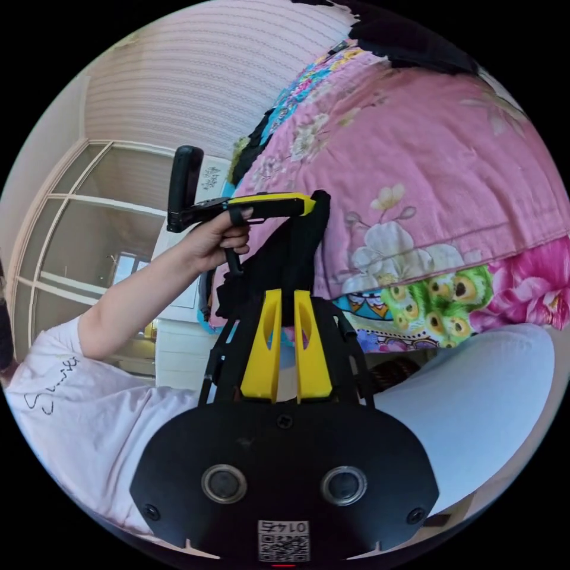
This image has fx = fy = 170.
Q1. Point (350, 169) or point (213, 208), which one's closer?
A1. point (213, 208)

Q2. Range to point (361, 293), in cm?
A2. 23.3

Q3. Estimate the depth separation of point (192, 289) relative to point (364, 334). Answer in cm.
A3. 135.6

